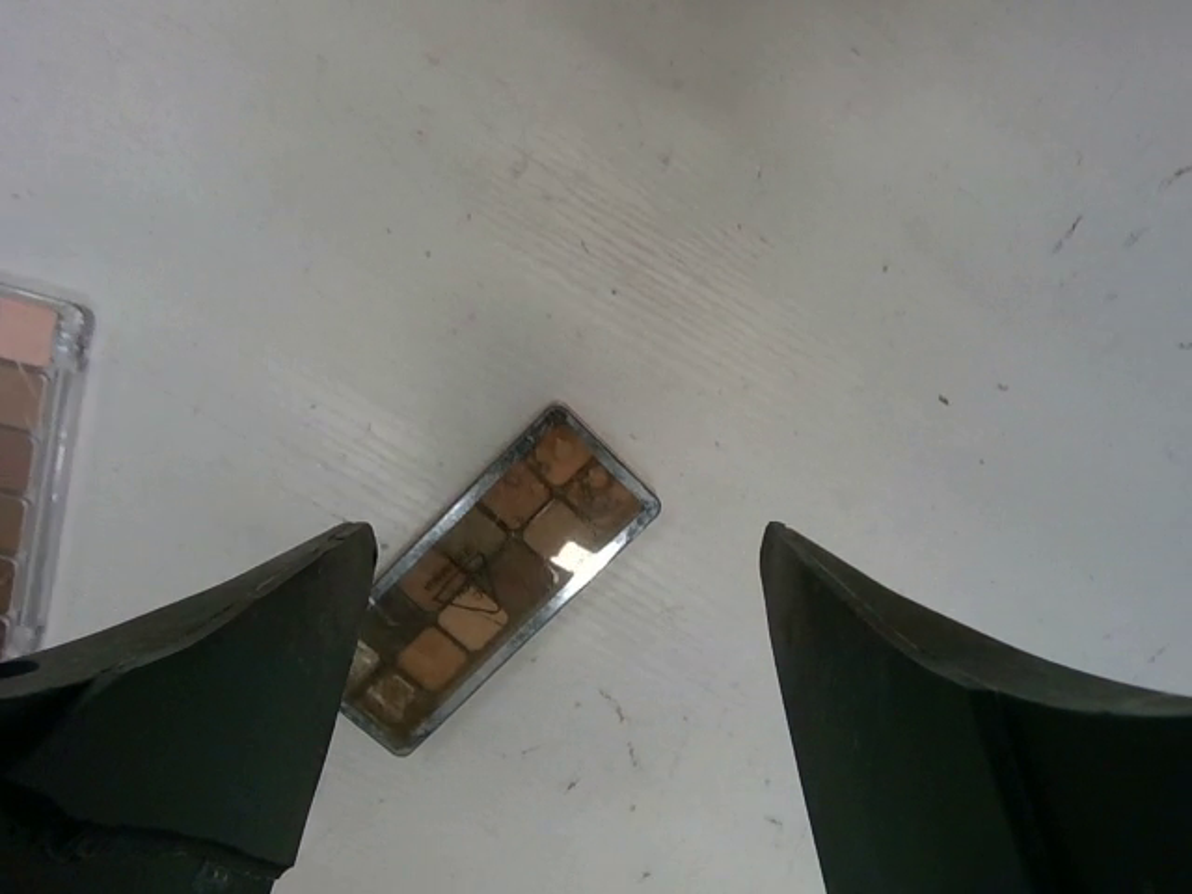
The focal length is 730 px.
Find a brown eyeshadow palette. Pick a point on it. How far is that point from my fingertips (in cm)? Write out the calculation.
Where the fingertips would meet: pixel (565, 539), depth ≈ 14.9 cm
Brown eyeshadow palette: pixel (555, 507), depth ≈ 24.6 cm
Forward = object depth - fingertip depth = 24.6 - 14.9 = 9.7 cm
Right of the fingertips ≈ -0.7 cm
Down from the fingertips ≈ 0.0 cm
Total distance = sqrt(forward^2 + right^2 + down^2) = sqrt(9.7^2 + (-0.7)^2 + 0.0^2) = 9.7 cm
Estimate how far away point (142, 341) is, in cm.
22.9
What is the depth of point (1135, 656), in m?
0.285
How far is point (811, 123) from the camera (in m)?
0.232
